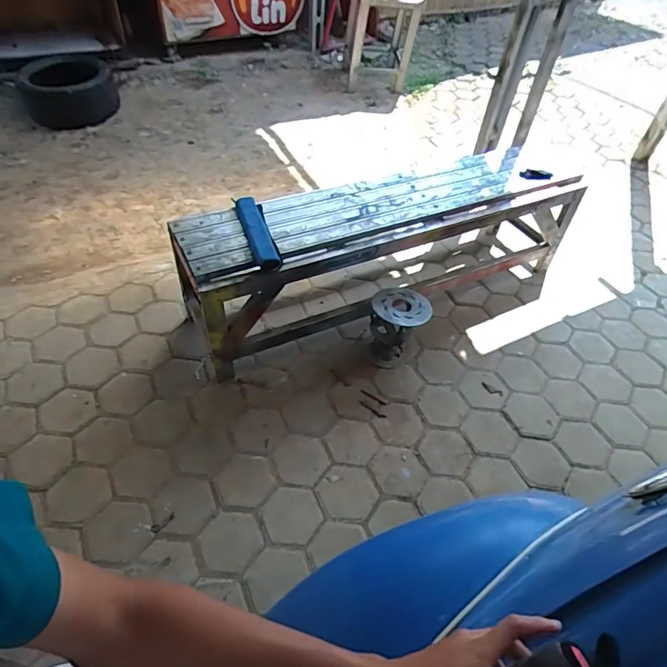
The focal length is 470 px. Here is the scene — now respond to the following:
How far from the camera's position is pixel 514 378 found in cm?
194.3

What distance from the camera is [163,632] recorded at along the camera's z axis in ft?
1.22

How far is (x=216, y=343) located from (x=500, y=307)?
1.34m

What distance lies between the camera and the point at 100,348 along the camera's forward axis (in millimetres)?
1872

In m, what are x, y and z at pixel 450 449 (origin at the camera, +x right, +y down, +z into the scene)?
(0.432, 0.426, 1.718)

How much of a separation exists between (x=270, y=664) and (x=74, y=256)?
2.31 metres

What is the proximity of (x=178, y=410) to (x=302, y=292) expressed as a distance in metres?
0.78

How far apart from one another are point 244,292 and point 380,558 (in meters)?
0.97

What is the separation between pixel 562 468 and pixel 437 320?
0.79 m

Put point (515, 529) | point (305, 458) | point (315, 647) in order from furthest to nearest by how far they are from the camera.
1. point (305, 458)
2. point (515, 529)
3. point (315, 647)

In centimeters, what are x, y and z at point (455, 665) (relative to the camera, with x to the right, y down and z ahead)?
(10.6, 28.8, 40.5)

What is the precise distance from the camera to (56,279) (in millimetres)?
2113

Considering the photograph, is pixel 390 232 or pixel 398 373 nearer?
pixel 390 232

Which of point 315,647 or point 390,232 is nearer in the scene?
point 315,647

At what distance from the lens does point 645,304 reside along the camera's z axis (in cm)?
226.2

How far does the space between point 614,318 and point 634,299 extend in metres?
0.20

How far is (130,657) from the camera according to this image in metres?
0.37

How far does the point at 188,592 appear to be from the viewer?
15.61 inches

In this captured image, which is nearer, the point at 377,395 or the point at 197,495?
the point at 197,495

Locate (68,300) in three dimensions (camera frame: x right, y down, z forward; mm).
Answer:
(-1138, -141, 2002)

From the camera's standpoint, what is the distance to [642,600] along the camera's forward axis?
1.460ft

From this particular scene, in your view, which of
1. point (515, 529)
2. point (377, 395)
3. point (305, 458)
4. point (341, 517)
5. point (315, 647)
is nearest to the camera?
point (315, 647)

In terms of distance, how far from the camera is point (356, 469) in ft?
5.39
